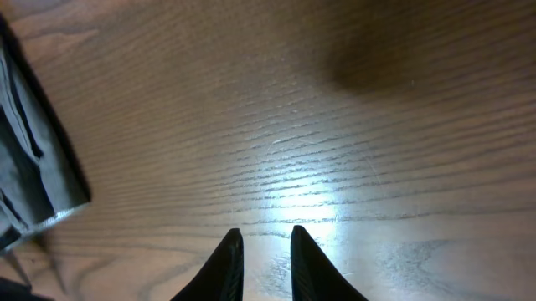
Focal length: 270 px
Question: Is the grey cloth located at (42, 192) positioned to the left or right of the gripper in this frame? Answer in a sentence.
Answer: To line up with the grey cloth, the gripper must shift left.

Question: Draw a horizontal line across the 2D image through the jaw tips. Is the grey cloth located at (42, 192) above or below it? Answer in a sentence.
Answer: In the 2D image, the grey cloth located at (42, 192) is above the jaw tips.

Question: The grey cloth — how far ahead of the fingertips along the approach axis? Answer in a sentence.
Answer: Along the gripper's pointing direction, the grey cloth lies ahead of the fingertips by 5.0 inches.

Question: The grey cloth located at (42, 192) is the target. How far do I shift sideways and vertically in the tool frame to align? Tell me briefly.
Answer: Move 7.8 inches to the left and 2.5 inches down.

